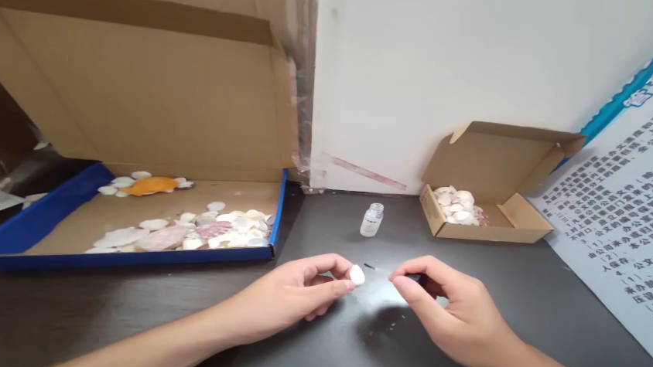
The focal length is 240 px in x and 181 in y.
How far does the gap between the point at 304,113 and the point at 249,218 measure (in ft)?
0.648

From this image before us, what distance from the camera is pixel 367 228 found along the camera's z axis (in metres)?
0.317

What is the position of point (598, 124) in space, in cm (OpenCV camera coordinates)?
(39.5, -11.6, 32.0)

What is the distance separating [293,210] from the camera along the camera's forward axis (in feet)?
1.259

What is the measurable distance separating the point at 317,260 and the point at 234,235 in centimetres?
12.1

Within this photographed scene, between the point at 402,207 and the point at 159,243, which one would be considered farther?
the point at 402,207

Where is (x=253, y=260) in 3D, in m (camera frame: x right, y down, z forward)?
(-0.085, 0.121, 0.288)

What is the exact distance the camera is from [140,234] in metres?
0.316

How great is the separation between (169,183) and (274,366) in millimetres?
359

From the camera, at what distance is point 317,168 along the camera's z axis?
398 mm

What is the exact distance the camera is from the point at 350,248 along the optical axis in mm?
314

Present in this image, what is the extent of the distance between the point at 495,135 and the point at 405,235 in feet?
0.723

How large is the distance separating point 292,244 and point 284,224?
4.5 centimetres

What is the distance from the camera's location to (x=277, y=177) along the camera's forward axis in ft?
1.424

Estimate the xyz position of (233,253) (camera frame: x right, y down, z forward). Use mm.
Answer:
(-103, 105, 278)

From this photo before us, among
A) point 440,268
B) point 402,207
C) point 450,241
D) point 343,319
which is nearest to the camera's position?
point 440,268

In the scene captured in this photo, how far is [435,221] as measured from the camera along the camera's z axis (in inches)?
13.29

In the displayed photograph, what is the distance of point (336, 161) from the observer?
0.392 metres

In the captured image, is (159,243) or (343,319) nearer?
(343,319)

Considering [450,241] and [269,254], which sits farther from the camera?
[450,241]

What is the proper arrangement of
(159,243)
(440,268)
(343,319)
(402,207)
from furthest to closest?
(402,207) > (159,243) > (343,319) > (440,268)

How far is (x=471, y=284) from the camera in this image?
0.523 feet

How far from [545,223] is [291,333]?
40.1 cm
